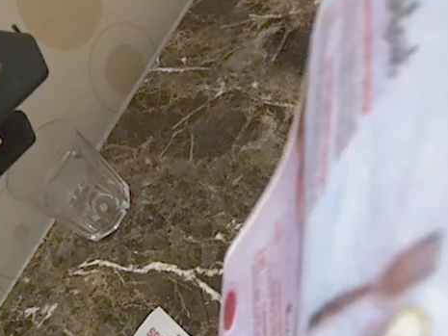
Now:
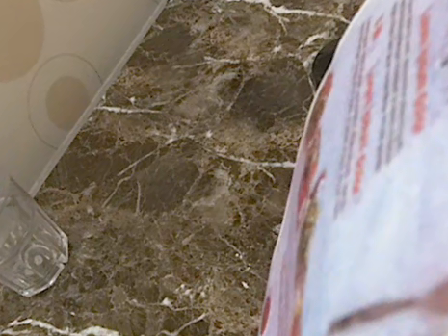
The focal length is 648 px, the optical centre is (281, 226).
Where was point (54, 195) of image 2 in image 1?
[116, 151]
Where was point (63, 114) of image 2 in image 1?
[121, 79]
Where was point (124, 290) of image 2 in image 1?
[181, 228]
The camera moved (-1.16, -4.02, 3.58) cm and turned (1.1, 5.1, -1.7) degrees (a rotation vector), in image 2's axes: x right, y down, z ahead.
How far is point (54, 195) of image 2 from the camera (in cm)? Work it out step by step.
Match in image 1: (116, 151)
Lens distortion: small, but non-square pixels can throw off triangulation
Depth by eye ≈ 65.3 cm
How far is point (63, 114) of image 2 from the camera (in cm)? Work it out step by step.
Match in image 1: (121, 79)
Lens distortion: small, but non-square pixels can throw off triangulation
Depth by eye ≈ 75.5 cm
